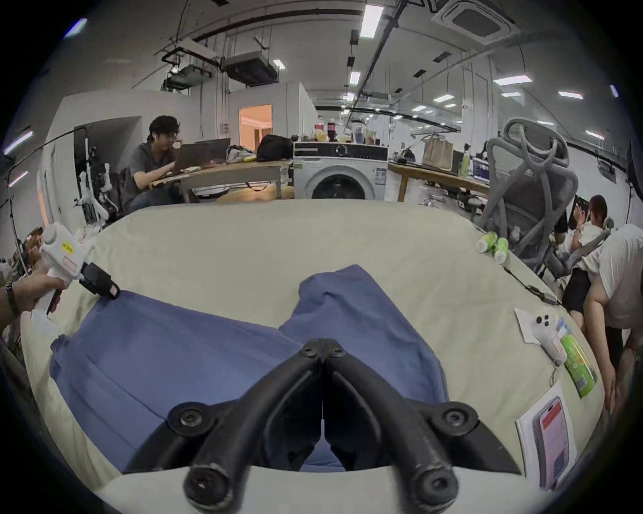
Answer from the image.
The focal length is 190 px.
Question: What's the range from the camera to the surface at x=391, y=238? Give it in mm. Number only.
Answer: 496

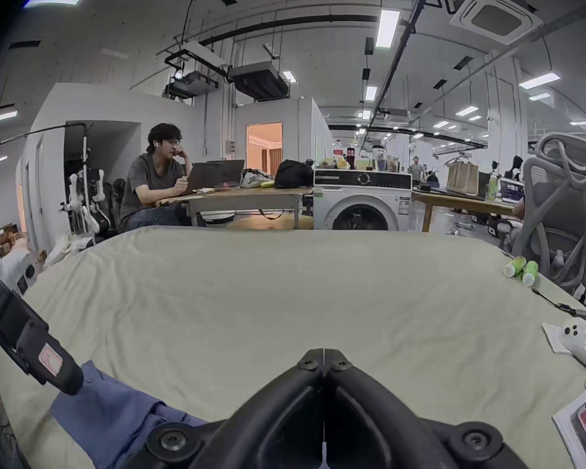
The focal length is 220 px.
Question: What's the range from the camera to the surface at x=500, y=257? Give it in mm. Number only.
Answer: 565

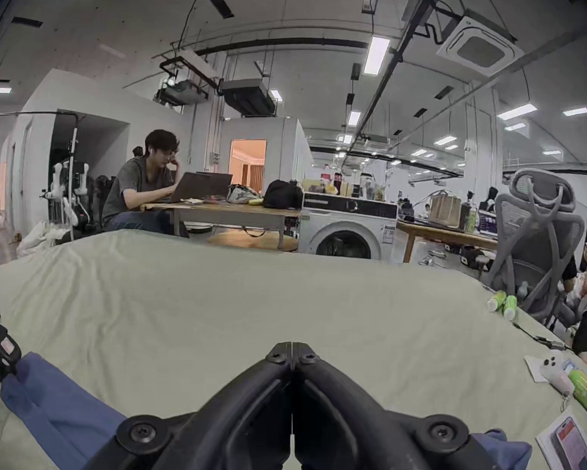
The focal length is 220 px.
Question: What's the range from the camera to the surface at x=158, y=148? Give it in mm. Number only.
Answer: 1226

